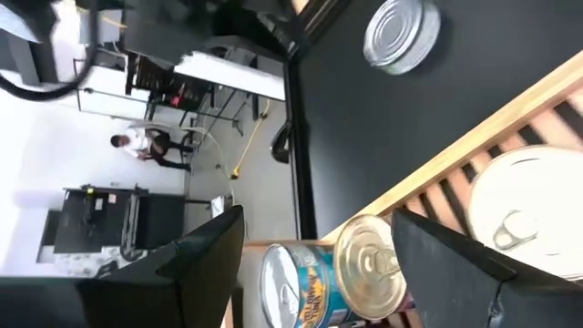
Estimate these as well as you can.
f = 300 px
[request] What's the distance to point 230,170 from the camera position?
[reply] 3487 mm
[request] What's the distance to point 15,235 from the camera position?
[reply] 3023 mm
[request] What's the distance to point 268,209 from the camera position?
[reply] 2558 mm
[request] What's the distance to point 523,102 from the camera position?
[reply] 222 mm
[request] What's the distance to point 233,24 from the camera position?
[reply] 237 mm
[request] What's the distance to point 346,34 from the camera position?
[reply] 455 mm
